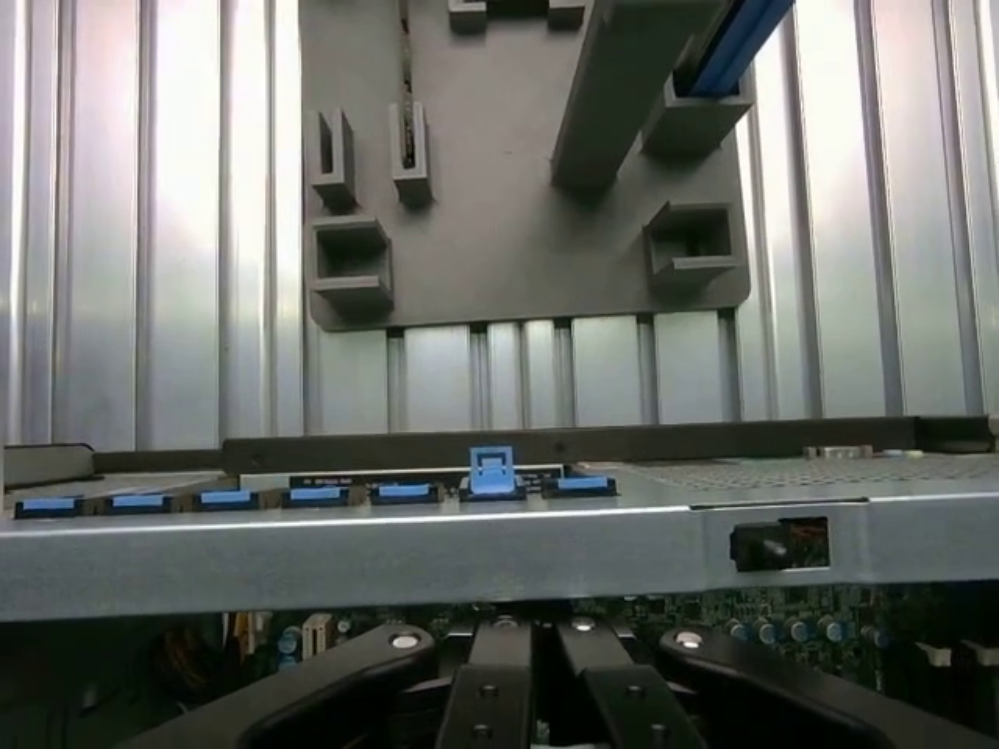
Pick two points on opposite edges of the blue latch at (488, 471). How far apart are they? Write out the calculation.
Physical size: about 1.1 cm
Opposite edges: (470, 471), (514, 471)
Size in the image = 514 - 470 = 44 px
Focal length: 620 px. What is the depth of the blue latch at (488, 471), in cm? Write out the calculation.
Distance from the camera = focal length * physical size / size in the image = 620 * 1.1 / 44 = 15.5 cm
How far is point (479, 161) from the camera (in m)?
0.30
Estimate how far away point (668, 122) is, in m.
0.28
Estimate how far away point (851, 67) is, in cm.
31.0
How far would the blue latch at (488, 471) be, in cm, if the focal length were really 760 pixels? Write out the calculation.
Distance from the camera = focal length * physical size / size in the image = 760 * 1.1 / 44 = 19.0 cm
